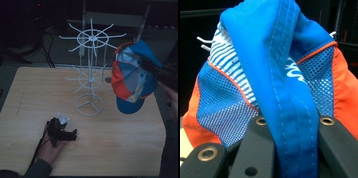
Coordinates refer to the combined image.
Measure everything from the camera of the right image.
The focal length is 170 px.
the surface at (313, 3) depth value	1.6 m.
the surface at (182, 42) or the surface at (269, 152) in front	The surface at (269, 152).
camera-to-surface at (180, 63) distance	1.3 m.
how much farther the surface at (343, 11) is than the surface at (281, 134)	1.8 m.
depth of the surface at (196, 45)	1.4 m.
